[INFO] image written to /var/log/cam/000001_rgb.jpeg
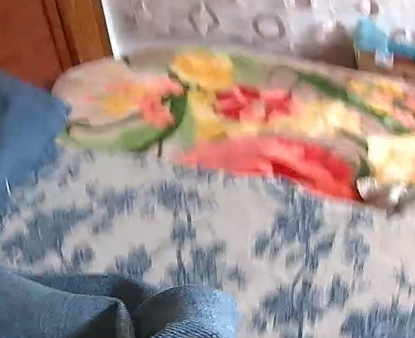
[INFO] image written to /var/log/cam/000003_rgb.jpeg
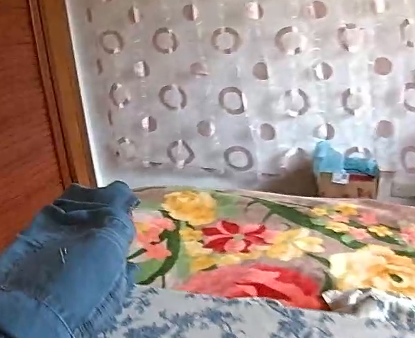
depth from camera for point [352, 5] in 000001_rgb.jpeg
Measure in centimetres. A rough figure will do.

162 centimeters

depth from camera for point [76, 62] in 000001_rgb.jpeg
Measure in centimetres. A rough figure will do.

122 centimeters

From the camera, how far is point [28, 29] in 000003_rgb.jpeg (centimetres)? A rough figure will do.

115 centimeters

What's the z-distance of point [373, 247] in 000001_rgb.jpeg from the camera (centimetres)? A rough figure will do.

19 centimeters

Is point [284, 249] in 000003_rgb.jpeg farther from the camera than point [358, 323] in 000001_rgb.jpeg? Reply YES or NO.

YES

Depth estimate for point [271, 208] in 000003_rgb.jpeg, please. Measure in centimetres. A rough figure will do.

139 centimeters

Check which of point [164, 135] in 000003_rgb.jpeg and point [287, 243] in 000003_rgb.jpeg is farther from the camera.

Point [164, 135] in 000003_rgb.jpeg

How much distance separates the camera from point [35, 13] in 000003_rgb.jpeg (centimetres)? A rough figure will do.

117 centimeters

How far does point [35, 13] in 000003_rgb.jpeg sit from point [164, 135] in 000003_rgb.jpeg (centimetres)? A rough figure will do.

119 centimeters

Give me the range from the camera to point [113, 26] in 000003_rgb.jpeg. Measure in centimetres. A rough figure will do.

213 centimeters

